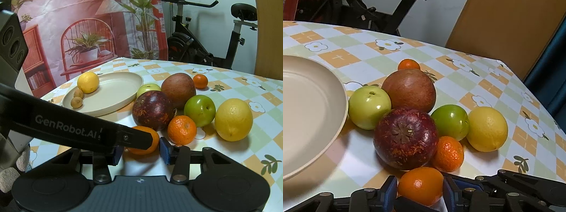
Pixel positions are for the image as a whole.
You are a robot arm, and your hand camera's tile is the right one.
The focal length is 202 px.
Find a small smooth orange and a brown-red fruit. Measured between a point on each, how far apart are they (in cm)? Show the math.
Small smooth orange: pixel (419, 185), depth ≈ 14.6 cm
Brown-red fruit: pixel (409, 90), depth ≈ 20.9 cm
Gap across the image ≈ 8.5 cm
Depth gap = 20.9 - 14.6 = 6.3 cm
Distance = √(gap across the image² + depth gap²) = √(8.5² + 6.3²) = 10.6 cm
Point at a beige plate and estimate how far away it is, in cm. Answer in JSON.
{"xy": [288, 140], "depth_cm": 16.4}
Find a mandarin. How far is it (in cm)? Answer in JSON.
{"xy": [448, 153], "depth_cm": 19.4}
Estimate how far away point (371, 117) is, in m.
0.193
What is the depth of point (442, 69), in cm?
39.0
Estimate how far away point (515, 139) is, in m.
0.309
